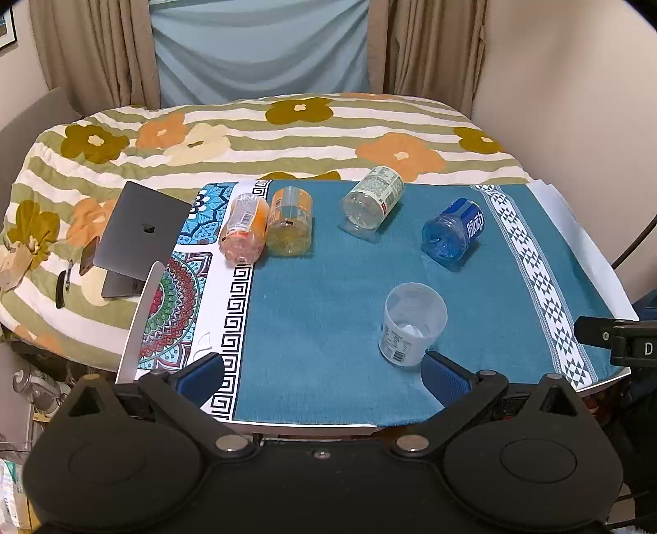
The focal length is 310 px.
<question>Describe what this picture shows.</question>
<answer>A robot gripper faces a table with a blue patterned cloth holding several plastic bottles and a clear cup, with a laptop on a flowery, striped bed behind it.</answer>
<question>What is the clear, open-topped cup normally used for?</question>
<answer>Holding drinks</answer>
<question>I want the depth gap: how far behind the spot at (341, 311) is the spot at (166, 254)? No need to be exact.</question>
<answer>29 centimeters</answer>
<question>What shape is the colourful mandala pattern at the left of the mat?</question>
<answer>Round</answer>
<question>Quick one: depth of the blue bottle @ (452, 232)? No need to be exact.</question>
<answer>36 centimeters</answer>
